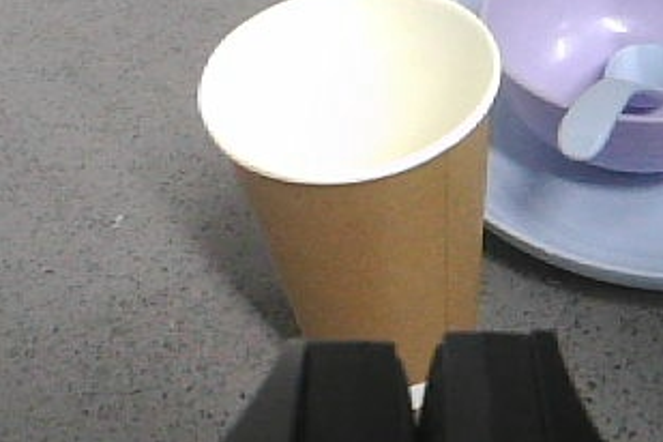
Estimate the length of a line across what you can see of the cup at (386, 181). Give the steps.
True size ≈ 7.5 cm
Opposite edges: (236, 168), (484, 190)
Size in pixels = √((484 - 236)² + (190 - 168)²) = 249 px
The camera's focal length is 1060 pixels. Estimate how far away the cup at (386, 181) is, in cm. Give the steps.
Depth = focal length · true size / size in pixels = 1060 · 7.5 / 249 = 31.9 cm
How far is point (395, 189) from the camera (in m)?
0.289
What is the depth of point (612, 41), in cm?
48.6
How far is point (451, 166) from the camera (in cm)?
29.4
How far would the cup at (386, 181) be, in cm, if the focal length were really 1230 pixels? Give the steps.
Depth = focal length · true size / size in pixels = 1230 · 7.5 / 249 = 37.0 cm
